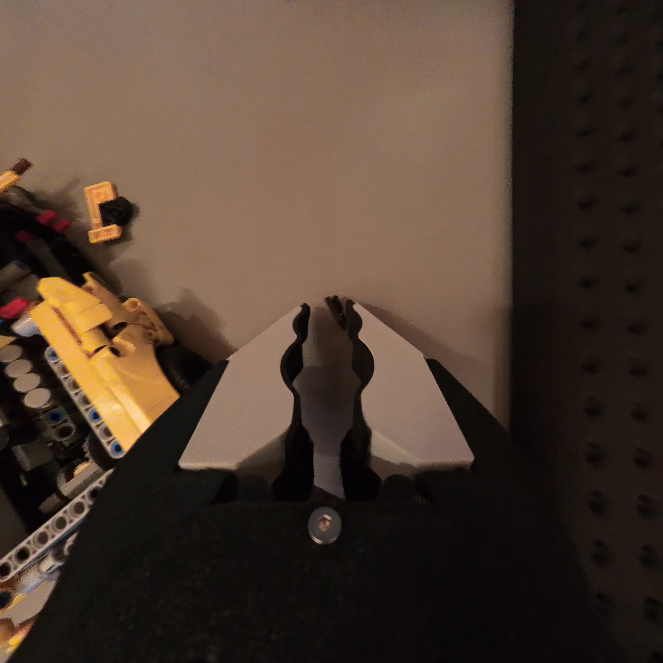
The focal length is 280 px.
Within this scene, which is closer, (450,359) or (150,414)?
(150,414)

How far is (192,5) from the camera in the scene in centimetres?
19.2

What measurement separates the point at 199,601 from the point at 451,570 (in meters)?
0.039

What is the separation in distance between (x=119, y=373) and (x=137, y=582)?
0.285 feet

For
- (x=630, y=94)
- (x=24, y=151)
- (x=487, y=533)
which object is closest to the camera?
(x=487, y=533)

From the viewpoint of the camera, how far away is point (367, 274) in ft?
0.548

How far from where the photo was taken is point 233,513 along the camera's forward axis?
51mm

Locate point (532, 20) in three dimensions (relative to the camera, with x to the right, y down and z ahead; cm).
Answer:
(12.6, -19.4, 17.4)

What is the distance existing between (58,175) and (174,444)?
0.702 feet

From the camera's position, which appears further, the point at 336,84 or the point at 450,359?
the point at 336,84

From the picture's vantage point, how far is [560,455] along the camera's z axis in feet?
0.445

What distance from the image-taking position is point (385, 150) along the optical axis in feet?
0.581

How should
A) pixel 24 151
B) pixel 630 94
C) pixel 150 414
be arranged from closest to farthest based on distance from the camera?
pixel 150 414, pixel 630 94, pixel 24 151

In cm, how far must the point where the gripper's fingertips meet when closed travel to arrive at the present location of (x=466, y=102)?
16.3

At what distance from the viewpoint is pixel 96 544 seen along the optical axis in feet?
0.165

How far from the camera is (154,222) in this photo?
17.2cm

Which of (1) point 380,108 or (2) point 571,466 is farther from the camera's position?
(1) point 380,108

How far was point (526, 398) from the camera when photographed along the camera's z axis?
14.7 cm

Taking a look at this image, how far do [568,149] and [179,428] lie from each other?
22.9cm

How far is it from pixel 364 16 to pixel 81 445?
308 mm

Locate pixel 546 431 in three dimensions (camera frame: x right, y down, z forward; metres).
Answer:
(0.108, 0.050, 0.140)

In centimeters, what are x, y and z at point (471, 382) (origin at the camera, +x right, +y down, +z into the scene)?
(8.0, 2.9, 15.9)

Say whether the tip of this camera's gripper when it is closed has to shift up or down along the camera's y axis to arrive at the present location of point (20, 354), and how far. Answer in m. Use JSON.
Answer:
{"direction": "down", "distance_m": 0.024}

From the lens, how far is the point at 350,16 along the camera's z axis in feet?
0.623

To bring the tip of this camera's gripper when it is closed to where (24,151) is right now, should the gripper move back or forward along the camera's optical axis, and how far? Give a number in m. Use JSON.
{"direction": "forward", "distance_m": 0.026}

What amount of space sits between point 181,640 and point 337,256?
0.522ft

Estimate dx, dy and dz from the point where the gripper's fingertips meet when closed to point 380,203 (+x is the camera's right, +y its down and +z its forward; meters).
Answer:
(0.030, -0.065, 0.020)
